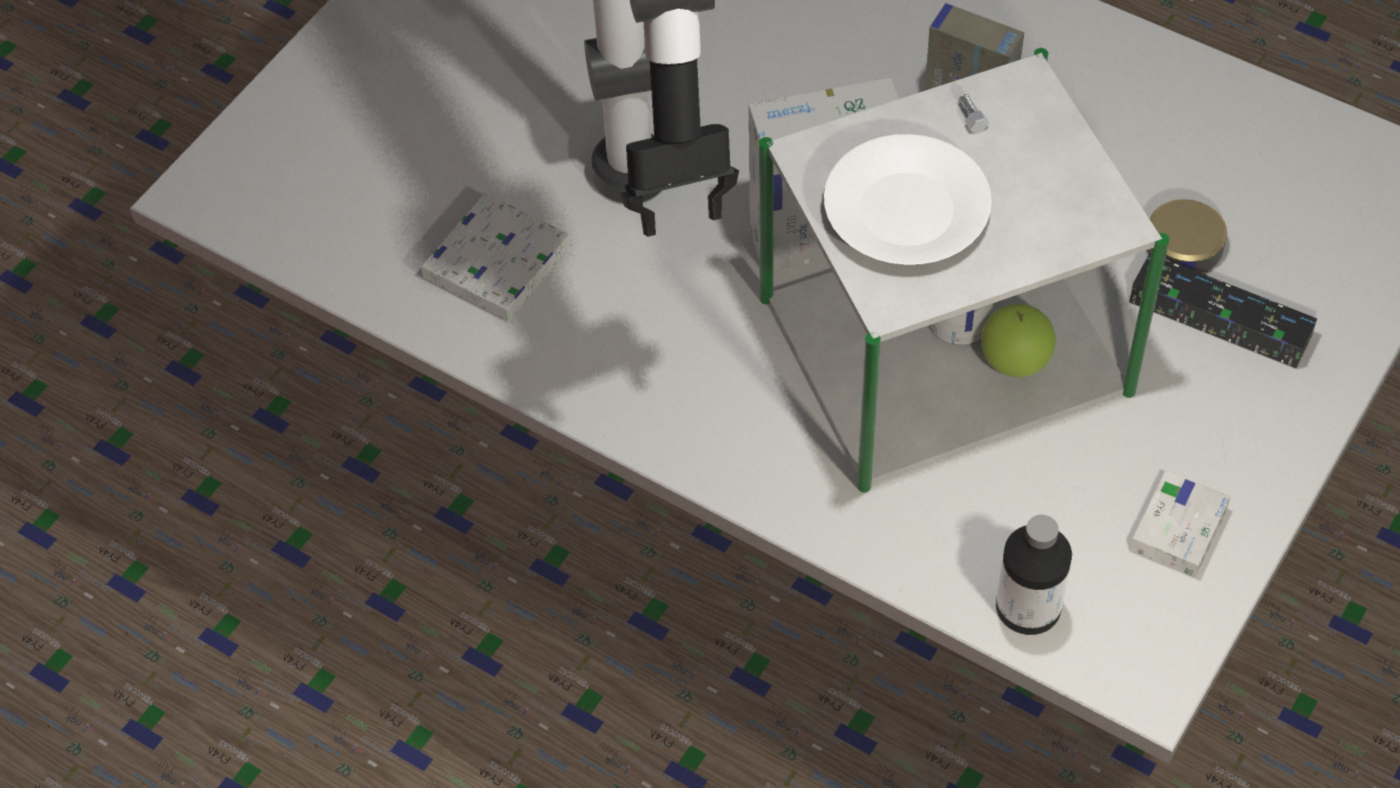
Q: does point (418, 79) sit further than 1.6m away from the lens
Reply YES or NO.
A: YES
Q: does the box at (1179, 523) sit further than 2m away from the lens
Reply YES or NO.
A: YES
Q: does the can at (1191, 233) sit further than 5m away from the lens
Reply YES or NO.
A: NO
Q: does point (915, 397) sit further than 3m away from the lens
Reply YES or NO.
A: NO
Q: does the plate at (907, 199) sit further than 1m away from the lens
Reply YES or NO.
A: YES
